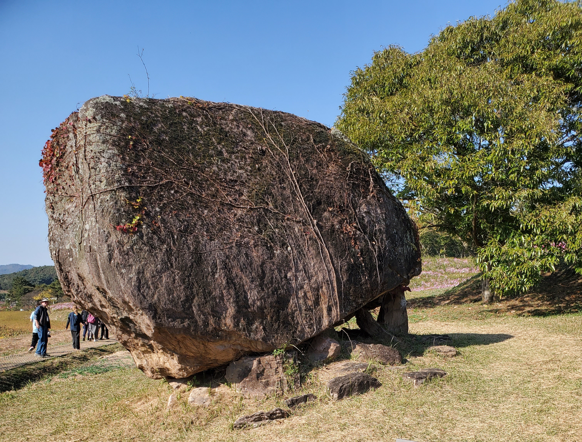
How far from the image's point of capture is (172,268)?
5738mm

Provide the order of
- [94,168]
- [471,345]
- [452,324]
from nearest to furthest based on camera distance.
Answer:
[94,168], [471,345], [452,324]

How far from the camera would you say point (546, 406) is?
5.70 metres

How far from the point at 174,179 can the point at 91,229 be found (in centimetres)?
140

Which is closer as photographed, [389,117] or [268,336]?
[268,336]

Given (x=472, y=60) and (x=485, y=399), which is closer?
(x=485, y=399)

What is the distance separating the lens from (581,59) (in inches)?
504

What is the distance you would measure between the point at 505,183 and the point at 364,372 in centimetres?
888

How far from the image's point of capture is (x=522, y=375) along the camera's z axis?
7137 millimetres

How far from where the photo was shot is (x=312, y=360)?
6949 millimetres

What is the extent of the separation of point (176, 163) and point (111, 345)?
10822 mm

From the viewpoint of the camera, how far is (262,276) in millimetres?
6352

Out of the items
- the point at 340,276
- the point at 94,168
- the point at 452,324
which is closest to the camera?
the point at 94,168

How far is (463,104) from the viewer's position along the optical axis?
12.7m

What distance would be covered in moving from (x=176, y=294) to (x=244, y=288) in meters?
1.00

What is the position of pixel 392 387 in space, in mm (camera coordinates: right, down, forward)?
(1609, 2636, 6523)

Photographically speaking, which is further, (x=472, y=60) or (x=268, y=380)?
(x=472, y=60)

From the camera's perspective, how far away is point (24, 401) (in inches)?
317

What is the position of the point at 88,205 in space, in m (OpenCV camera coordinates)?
(-2.86, -0.22, 5.80)

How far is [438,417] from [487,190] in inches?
367

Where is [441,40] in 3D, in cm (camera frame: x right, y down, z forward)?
(570, -681, 1557)

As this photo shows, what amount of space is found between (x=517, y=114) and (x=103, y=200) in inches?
461

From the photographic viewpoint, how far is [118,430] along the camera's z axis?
5918 millimetres
